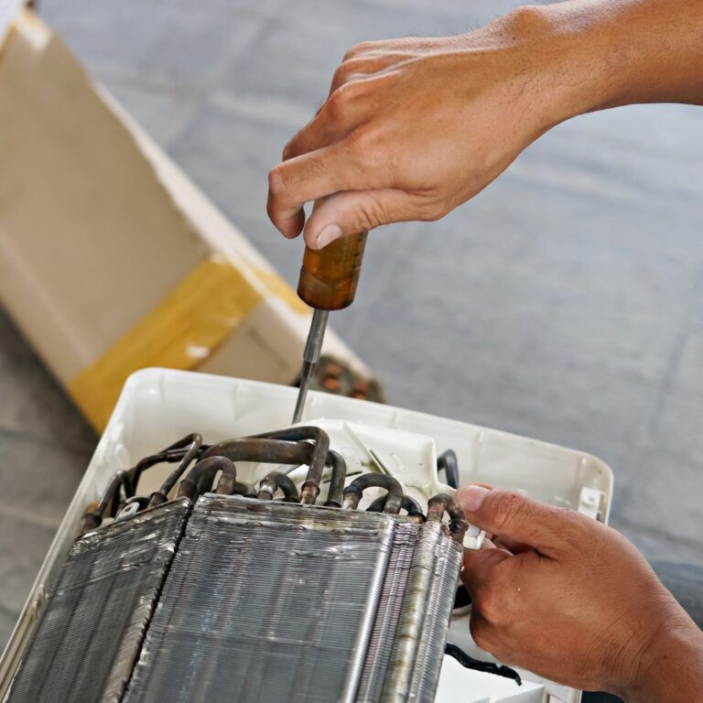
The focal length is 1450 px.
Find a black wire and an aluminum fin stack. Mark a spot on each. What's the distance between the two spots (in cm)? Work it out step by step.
Black wire: pixel (481, 665), depth ≈ 75.4 cm
Aluminum fin stack: pixel (250, 584), depth ≈ 66.7 cm
Offset in the image plane ≈ 12.7 cm
Depth offset = 75.4 - 66.7 = 8.7 cm
Total distance = √(offset in the image plane² + depth offset²) = √(12.7² + 8.7²) = 15.4 cm
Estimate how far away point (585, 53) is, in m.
0.745
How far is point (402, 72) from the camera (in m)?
0.716
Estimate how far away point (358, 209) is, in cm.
71.8
